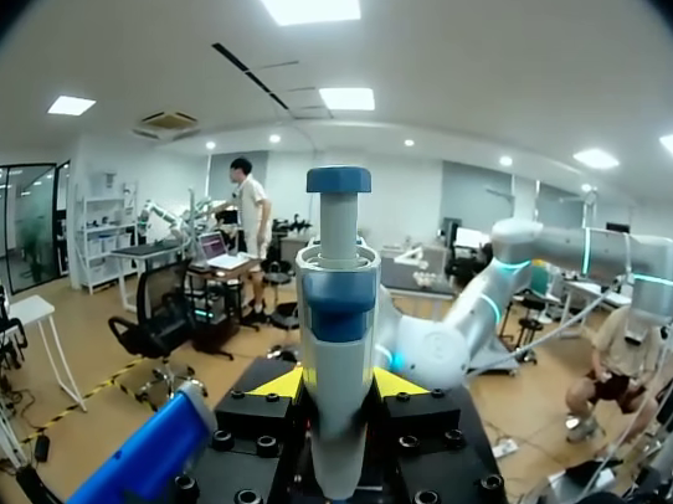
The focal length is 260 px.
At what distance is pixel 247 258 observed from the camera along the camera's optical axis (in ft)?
7.681

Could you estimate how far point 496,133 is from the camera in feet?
9.883

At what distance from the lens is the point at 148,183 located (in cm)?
409.8

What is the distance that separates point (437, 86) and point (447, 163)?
3087 mm

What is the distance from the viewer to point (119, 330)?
205.1cm

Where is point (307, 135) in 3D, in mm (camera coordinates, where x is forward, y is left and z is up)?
(4281, 502, 2036)

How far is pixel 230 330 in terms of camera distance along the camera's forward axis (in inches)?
96.25

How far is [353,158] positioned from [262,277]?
3.528 m

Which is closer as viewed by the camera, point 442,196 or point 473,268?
point 473,268

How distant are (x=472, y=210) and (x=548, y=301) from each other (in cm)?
354.8

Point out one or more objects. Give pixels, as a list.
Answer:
- pipette (335,320)

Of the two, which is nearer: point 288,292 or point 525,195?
point 288,292

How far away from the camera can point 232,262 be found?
84.97 inches

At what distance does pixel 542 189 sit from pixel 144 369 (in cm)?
732.4

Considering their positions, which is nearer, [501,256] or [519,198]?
[501,256]

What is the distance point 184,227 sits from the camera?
2.395m

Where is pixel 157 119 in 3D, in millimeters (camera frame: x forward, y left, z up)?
(2907, 2658, 2041)

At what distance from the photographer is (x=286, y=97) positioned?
283.6cm
